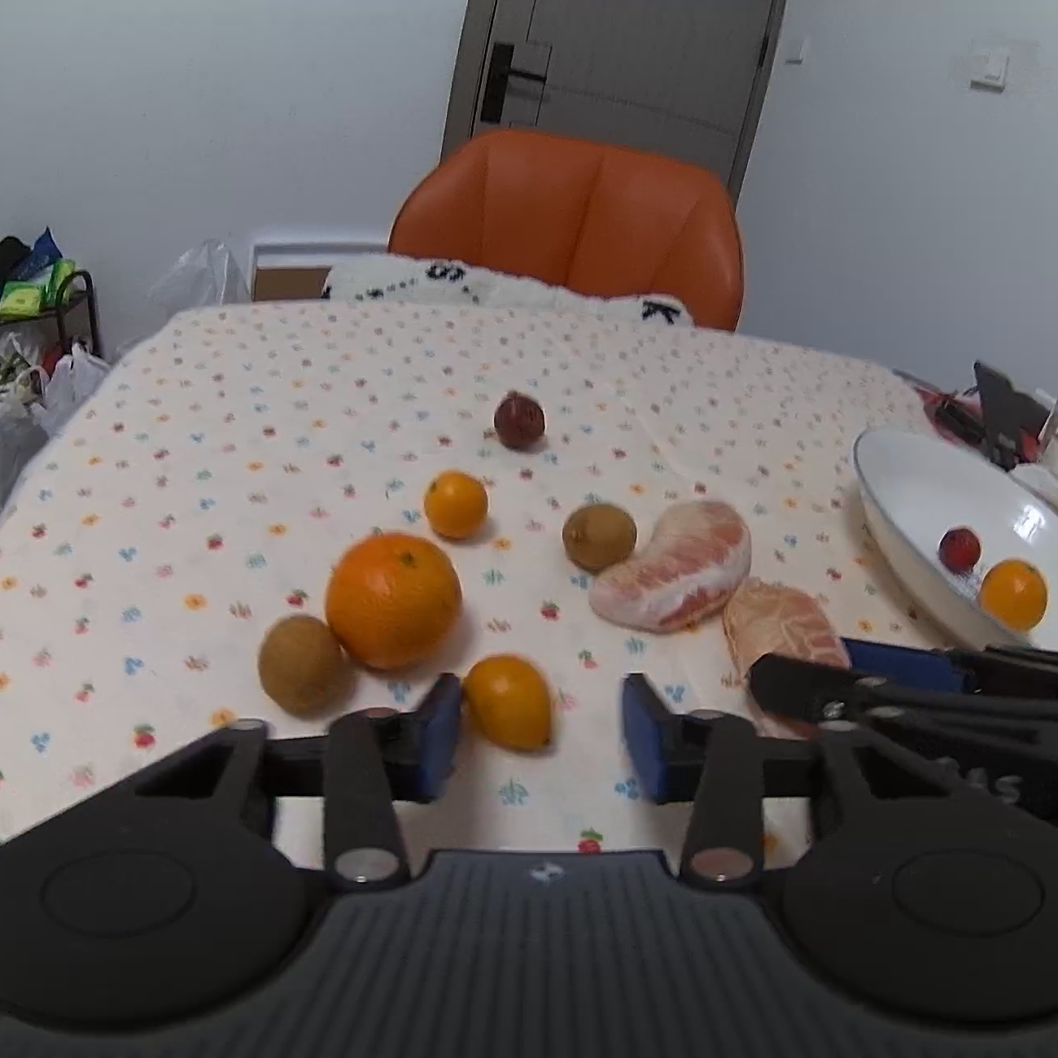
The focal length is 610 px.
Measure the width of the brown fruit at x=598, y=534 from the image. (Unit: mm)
About 28 mm
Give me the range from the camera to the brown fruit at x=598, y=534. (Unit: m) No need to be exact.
About 0.22 m
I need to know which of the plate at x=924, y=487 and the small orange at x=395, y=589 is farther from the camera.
The plate
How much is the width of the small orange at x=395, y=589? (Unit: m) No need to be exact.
About 0.04 m
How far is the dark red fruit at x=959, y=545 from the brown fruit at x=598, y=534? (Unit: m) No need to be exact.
About 0.20 m
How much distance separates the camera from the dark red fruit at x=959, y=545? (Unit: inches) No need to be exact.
About 10 in
